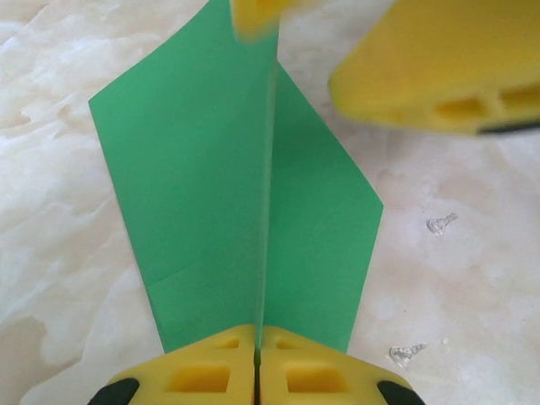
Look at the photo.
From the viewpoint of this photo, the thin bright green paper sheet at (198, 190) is 14.4 cm away.
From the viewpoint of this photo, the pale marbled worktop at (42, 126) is 15.7 cm away.
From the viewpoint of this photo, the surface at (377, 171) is 15.5 cm away.
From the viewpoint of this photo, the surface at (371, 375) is 6.5 cm away.
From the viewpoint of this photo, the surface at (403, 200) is 14.8 cm away.
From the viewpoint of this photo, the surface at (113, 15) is 20.0 cm away.
